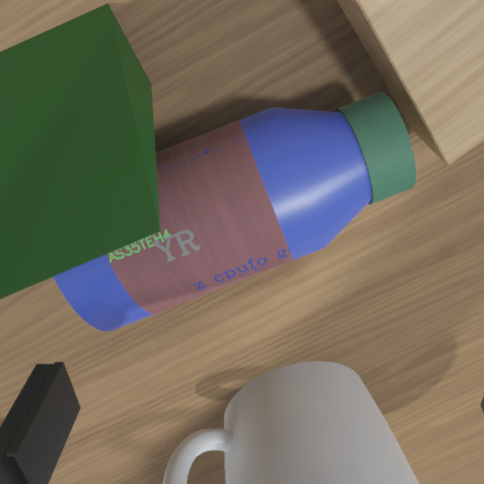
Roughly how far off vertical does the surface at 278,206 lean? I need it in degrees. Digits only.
68
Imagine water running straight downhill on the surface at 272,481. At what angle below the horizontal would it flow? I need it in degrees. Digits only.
87
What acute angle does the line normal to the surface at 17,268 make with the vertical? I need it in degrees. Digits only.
73
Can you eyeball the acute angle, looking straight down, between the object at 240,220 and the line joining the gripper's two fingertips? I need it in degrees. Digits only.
17
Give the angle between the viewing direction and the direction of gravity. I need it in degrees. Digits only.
39
